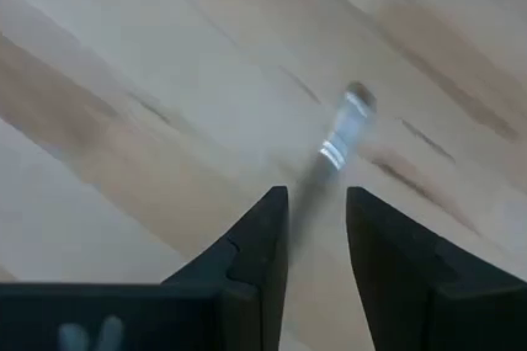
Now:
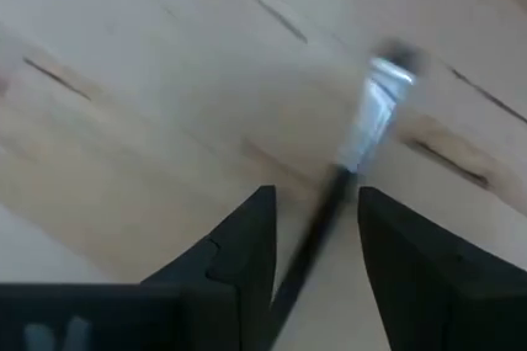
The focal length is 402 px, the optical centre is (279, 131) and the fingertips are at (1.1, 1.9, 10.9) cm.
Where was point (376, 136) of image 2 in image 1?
[351, 146]
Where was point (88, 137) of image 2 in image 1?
[172, 151]
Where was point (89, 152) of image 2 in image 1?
[172, 162]
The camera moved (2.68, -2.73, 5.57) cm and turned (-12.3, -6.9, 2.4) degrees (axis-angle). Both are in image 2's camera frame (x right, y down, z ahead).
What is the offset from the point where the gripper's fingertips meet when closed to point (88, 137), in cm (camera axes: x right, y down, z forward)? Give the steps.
Match in image 1: (172, 151)
Lens distortion: small
Corrected for the turn = (172, 151) rotated by (12.3, 6.9, -2.4) degrees = (221, 68)
Disparity in x = 221 - 88 = 133 px
Pixels from centre = 221 - 279 = -58 px
Depth = (focal length * move right - pixels from centre * move ahead) / disparity = (402 * 2.68 - (-58) * 5.57) / 133 = (1077.36 - (-323.06)) / 133 = 1400.42 / 133 = 10.5 cm
Right of the camera = (x - centre x) * depth / focal length = (88 - 279) * 10.5 / 402 = -5.0 cm
Down from the camera = (y - centre y) * depth / focal length = (137 - 131) * 10.5 / 402 = 0.2 cm
From the fingertips = (right, down, depth) - fingertips = (-5.0, 0.2, 10.5) - (1.1, 1.9, 10.9) = (-6.1, -1.7, -0.4) cm
If I closed now, would that point be between the fingertips? no
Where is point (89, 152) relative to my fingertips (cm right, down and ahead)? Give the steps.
Match in image 1: (172, 162)
Lens distortion: small
Corrected for the turn = (172, 162) rotated by (12.3, 6.9, -2.4) degrees = (222, 79)
Disparity in x = 222 - 89 = 133 px
Pixels from centre = 222 - 279 = -57 px
Depth = (focal length * move right - pixels from centre * move ahead) / disparity = (402 * 2.68 - (-57) * 5.57) / 133 = (1077.36 - (-317.49)) / 133 = 1394.85 / 133 = 10.5 cm
Right of the camera = (x - centre x) * depth / focal length = (89 - 279) * 10.5 / 402 = -5.0 cm
Down from the camera = (y - centre y) * depth / focal length = (152 - 131) * 10.5 / 402 = 0.5 cm
From the fingertips = (right, down, depth) - fingertips = (-5.0, 0.5, 10.5) - (1.1, 1.9, 10.9) = (-6.1, -1.4, -0.4) cm
If I closed now, would that point be between the fingertips? no
